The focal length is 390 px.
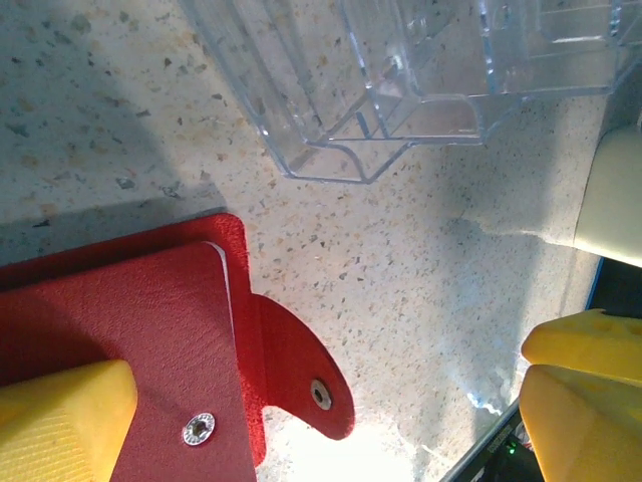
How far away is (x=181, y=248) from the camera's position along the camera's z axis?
3.84 inches

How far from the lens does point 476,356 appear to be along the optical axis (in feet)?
0.99

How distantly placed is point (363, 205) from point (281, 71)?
63mm

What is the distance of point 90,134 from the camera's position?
0.293 feet

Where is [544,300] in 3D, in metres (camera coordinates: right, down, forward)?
(0.222, 0.060, 0.386)

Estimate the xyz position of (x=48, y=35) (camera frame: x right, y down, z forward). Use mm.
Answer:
(-56, -42, 80)

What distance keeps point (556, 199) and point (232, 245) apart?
0.994 feet

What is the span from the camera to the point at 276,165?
126mm

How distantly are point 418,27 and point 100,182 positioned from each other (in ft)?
0.42

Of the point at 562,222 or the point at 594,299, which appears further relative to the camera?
the point at 594,299

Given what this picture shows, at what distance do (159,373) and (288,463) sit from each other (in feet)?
0.34

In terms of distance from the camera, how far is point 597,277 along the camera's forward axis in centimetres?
53.5

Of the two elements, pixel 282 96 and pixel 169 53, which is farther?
pixel 282 96

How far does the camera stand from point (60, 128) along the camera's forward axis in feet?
0.28

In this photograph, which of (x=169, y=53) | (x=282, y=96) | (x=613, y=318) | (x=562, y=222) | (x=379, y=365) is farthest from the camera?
(x=562, y=222)

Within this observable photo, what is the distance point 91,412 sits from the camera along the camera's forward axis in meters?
0.08

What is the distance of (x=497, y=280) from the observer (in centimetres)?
28.4
